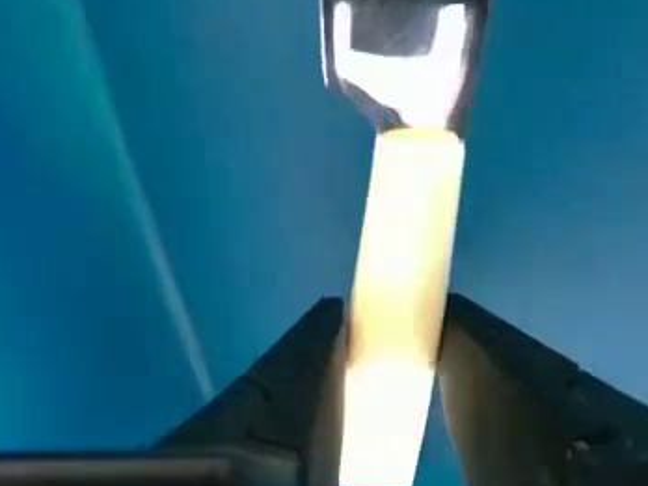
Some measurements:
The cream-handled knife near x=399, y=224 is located 1 in from the end effector's fingertips.
